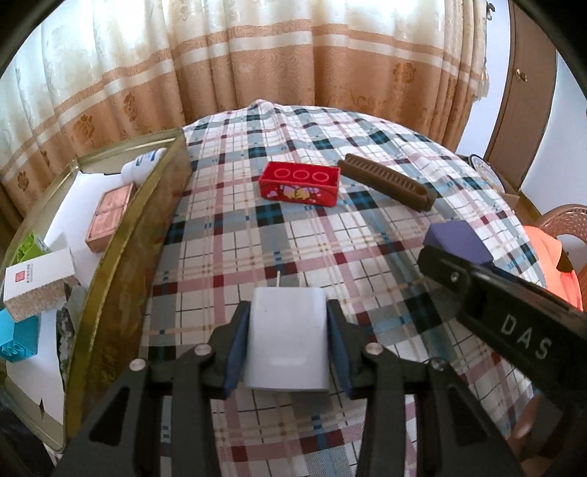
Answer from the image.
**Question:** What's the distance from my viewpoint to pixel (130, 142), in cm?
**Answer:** The camera is 19.7 cm from pixel (130, 142).

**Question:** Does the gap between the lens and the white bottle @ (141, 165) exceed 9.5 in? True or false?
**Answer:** False.

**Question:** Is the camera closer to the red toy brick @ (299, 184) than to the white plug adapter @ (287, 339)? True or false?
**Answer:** False.

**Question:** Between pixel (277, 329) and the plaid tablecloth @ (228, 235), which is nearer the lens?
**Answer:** Pretty sure it's pixel (277, 329).

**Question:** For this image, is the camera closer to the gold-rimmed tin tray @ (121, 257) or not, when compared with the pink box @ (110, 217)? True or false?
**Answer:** True.

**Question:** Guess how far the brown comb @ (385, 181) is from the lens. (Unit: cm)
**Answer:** Estimated at 18.0 cm.

